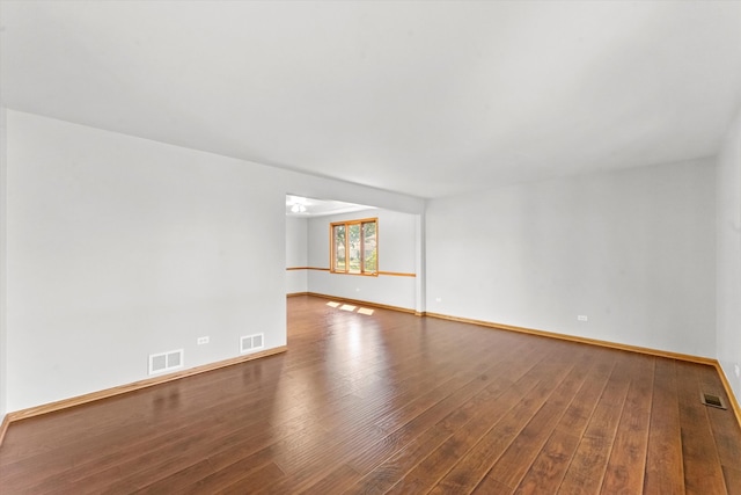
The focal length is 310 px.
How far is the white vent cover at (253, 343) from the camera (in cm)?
391.1
